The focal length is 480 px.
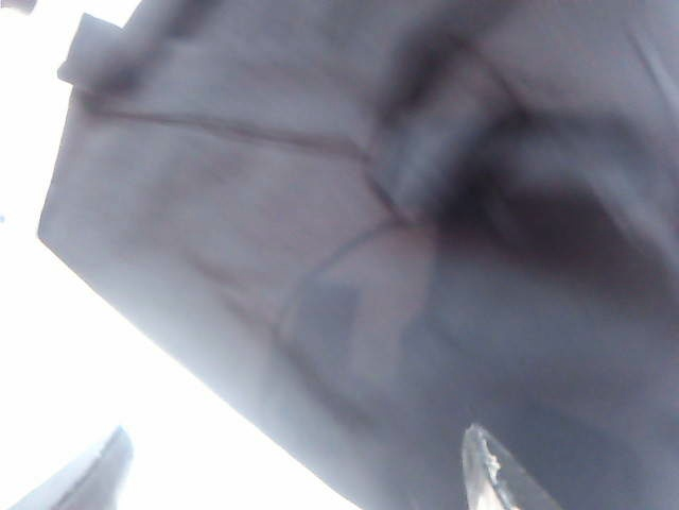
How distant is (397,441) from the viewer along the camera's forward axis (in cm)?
19.8

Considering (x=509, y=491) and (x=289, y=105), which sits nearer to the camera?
(x=509, y=491)

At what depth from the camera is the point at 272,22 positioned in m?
0.287

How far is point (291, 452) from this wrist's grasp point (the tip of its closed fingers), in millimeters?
147

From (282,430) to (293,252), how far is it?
0.087 meters

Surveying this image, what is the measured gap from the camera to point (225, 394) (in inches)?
10.26

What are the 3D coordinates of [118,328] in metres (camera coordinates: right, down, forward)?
(-0.161, 0.053, 0.343)

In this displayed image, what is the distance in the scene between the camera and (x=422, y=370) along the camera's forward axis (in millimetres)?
196

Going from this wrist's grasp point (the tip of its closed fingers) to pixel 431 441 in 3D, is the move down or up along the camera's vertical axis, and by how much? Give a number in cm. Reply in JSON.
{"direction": "down", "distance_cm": 3.6}

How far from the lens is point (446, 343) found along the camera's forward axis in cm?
19.1

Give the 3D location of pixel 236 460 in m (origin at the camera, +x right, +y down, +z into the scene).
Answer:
(-0.057, 0.108, 0.253)

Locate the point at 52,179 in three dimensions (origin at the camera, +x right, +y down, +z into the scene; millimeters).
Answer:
(-270, -68, 447)

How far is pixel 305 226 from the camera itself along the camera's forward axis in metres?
0.242

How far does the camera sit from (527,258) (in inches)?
6.93

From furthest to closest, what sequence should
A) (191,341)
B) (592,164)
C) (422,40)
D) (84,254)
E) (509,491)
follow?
(84,254)
(191,341)
(422,40)
(592,164)
(509,491)

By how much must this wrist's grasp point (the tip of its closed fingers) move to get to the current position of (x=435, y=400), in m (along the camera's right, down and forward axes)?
(0.044, 0.021, 0.095)

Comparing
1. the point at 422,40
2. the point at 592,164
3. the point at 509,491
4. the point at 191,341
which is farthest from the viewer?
the point at 191,341

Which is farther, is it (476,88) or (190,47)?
(190,47)

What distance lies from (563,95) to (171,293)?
9.57 inches

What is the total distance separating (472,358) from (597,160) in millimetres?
83

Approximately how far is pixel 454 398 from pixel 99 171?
33.5 centimetres

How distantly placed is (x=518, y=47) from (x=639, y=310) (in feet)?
0.359

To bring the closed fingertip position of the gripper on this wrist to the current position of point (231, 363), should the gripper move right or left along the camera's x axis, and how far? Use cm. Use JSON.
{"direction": "left", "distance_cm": 5.3}

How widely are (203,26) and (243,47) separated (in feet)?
0.182

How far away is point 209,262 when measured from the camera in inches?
11.22

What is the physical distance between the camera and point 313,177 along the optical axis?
244 mm

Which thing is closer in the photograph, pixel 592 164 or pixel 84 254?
pixel 592 164
